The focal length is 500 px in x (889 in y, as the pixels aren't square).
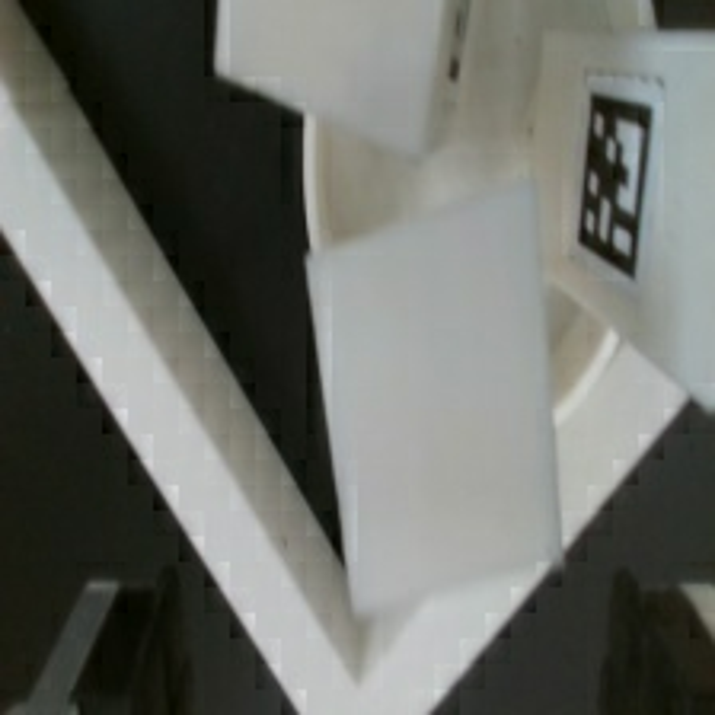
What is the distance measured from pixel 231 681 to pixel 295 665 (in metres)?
0.05

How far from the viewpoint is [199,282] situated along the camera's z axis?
18.6 centimetres

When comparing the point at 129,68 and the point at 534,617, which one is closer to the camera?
the point at 129,68

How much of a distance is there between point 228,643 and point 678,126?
18.9 centimetres

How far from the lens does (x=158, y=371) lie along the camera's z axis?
15.9cm

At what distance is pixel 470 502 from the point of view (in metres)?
0.08

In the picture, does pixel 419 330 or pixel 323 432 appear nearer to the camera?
pixel 419 330

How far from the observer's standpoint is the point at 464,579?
8.7 cm

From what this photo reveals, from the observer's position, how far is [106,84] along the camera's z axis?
0.17 m

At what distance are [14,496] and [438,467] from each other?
0.653ft

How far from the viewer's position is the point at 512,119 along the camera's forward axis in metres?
0.16

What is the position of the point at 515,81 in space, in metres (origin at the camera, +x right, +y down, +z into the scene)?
(0.049, -0.048, 0.161)

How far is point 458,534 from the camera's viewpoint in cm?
8.5

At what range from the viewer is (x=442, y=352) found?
0.260 feet

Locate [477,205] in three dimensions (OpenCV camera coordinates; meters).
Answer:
(0.017, -0.012, 0.077)

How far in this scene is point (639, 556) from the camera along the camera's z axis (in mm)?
197

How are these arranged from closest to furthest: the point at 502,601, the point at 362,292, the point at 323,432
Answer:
the point at 362,292 → the point at 502,601 → the point at 323,432

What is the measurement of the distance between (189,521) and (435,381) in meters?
0.12

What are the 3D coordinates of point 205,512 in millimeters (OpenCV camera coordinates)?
(-52, 30, 168)

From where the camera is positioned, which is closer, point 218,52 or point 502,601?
point 218,52

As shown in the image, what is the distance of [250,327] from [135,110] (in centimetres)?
5.7

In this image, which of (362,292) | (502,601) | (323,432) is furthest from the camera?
(323,432)

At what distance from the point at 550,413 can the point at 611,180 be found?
51 mm
